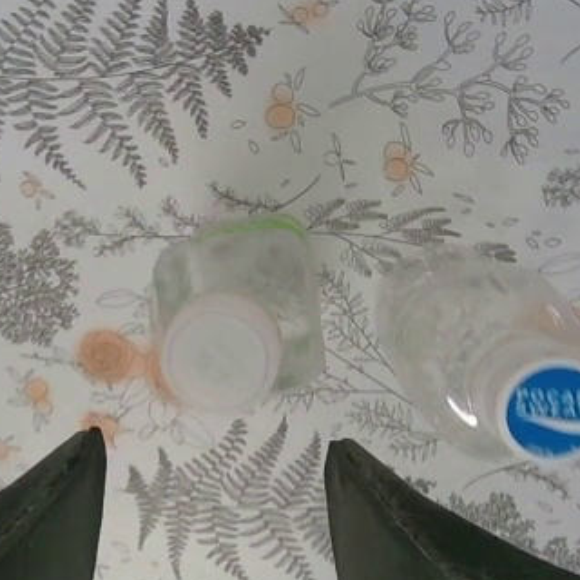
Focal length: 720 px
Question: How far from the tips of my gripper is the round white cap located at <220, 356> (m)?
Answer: 0.047 m.

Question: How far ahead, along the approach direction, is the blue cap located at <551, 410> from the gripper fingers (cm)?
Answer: 2.5 cm.

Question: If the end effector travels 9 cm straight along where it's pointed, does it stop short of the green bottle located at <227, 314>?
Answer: No.

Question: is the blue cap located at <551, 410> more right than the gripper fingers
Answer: Yes.

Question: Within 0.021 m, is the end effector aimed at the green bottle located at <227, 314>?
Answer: Yes.

